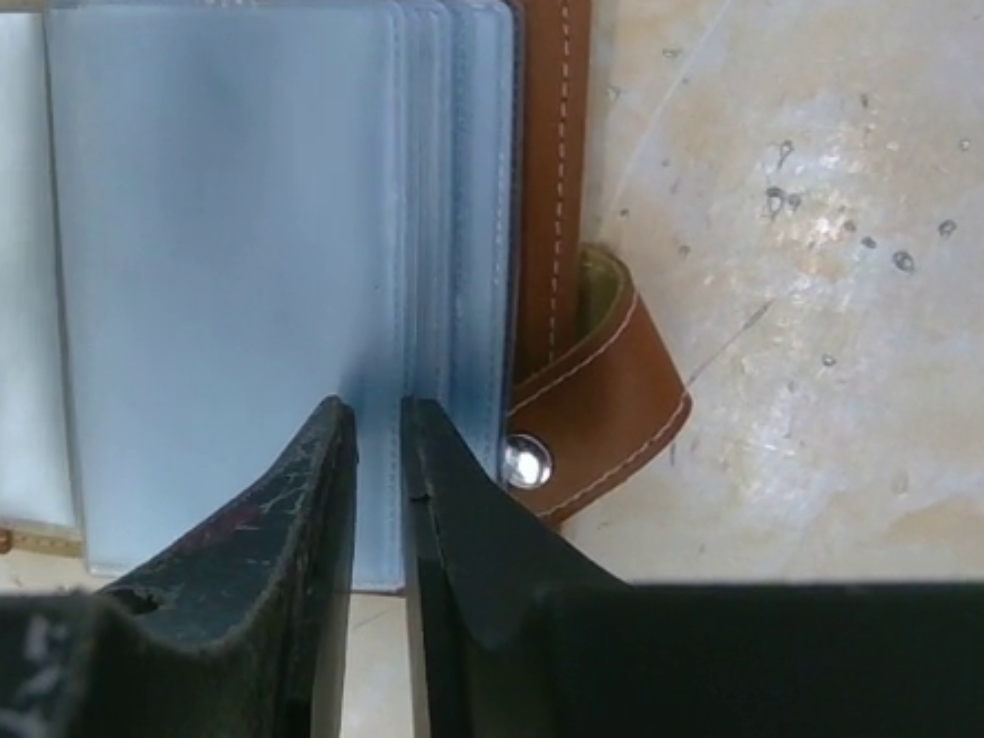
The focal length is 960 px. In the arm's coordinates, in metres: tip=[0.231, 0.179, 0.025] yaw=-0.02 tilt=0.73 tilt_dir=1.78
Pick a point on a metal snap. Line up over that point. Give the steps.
Metal snap: at (528, 459)
Where the gripper would land: (397, 392)
Offset right in the picture ~ 0.022 m
Offset up in the picture ~ -0.008 m
Picture right, in the arm's axes = (cos(yaw), sin(yaw)) = (cos(-0.02), sin(-0.02)) = (1.000, -0.020)
Picture up, in the arm's axes = (-sin(yaw), cos(yaw)) = (0.020, 1.000)
Move = offset right * picture right + offset up * picture up = 0.022 * (1.000, -0.020) + (-0.008) * (0.020, 1.000) = (0.022, -0.008) m
New position = tip + move = (0.231, 0.179) + (0.022, -0.008) = (0.253, 0.171) m
Length of the move = sqrt(0.022**2 + (-0.008)**2) = 0.023 m
Lined up before the move (within 0.02 m)? 0.023 >= 0.02, so no
